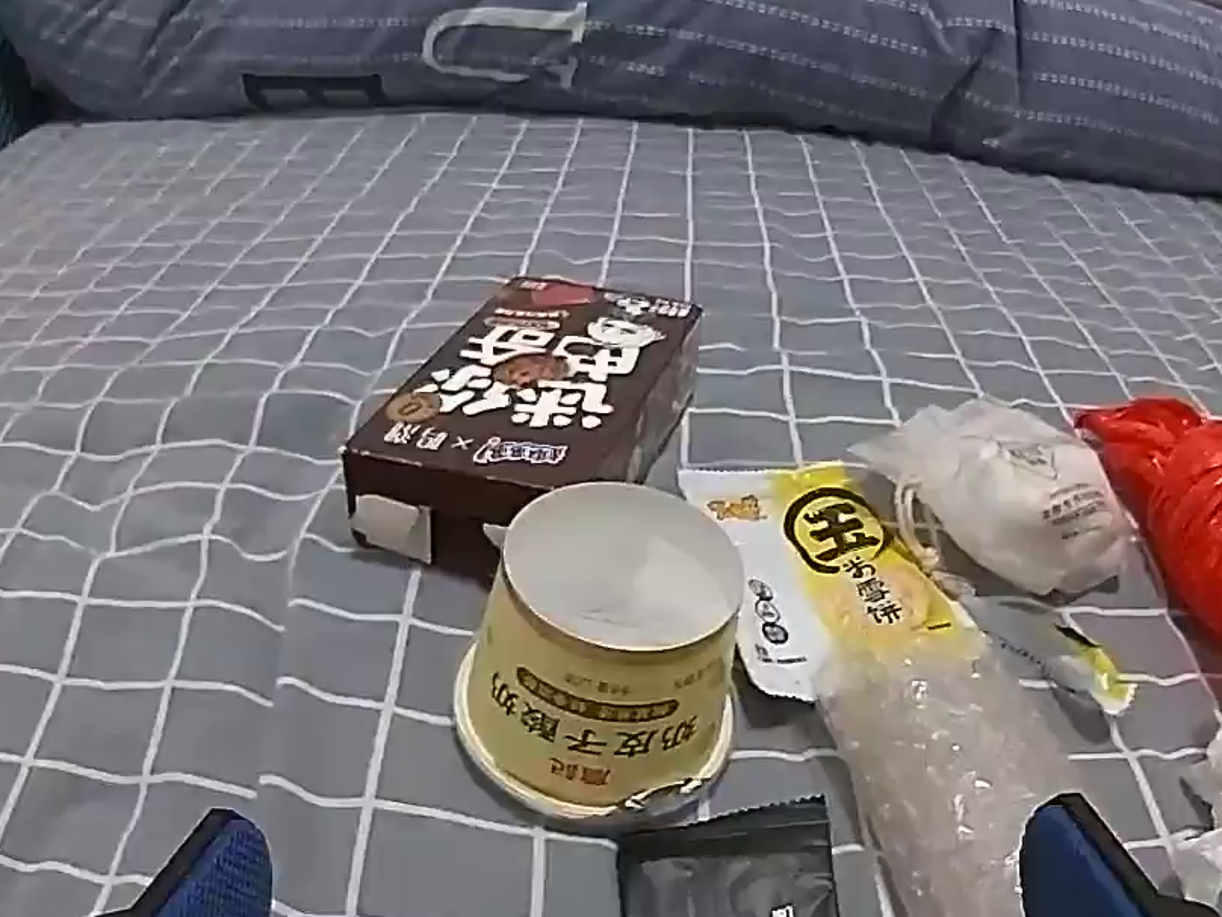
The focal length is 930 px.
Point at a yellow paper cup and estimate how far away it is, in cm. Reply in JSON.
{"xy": [607, 660], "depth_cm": 22.6}
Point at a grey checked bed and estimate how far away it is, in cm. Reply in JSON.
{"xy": [43, 507], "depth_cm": 34.9}
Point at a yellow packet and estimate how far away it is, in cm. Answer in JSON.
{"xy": [844, 572], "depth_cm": 34.0}
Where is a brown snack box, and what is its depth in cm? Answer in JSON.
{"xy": [527, 421], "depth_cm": 31.9}
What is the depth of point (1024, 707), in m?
0.267
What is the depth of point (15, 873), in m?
0.230
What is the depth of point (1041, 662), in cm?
31.3
